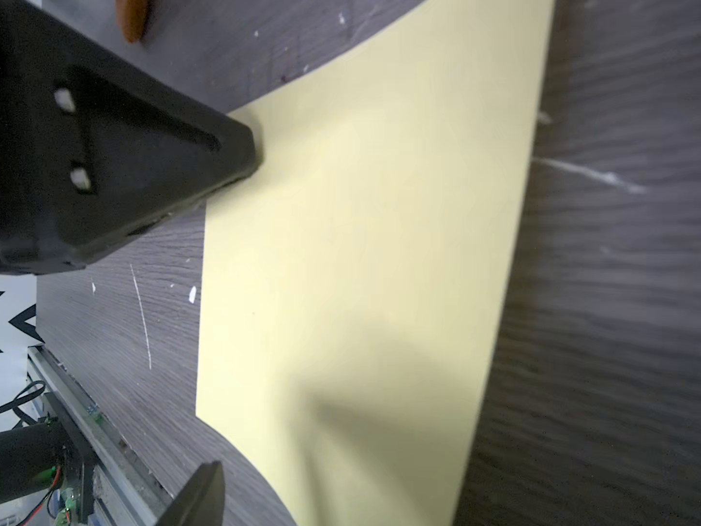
Q: alignment move for the pale yellow paper sheet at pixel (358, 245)? Roughly is fine. Say it as you would aloud.
A: One centimetre right, then six centimetres up.
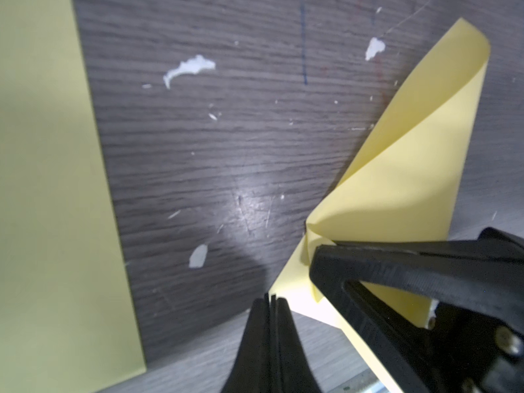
Q: alignment move for the yellow paper at pixel (391, 200)? Roughly is fine. Say it as you would aloud.
A: Six centimetres right, then four centimetres up.
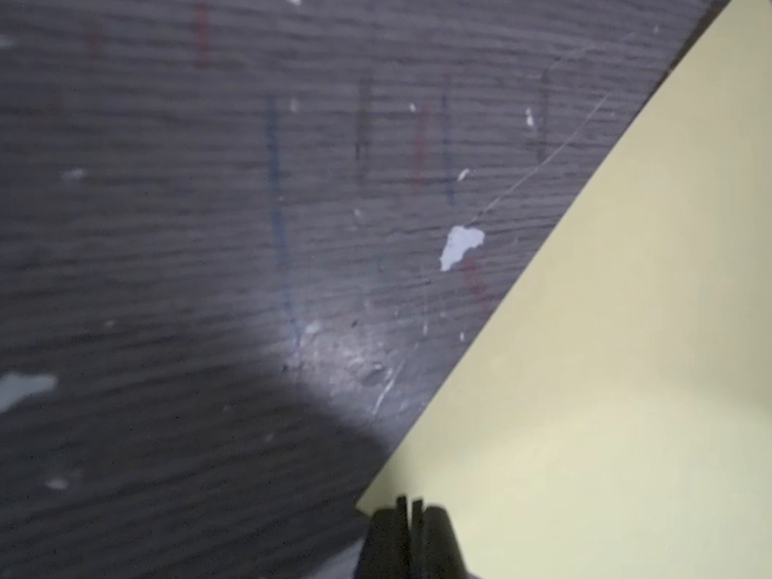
Q: alignment move for the pale yellow paper sheet at pixel (721, 327)? Roughly is fine. Say it as you would aloud.
A: Eight centimetres right, then two centimetres up.
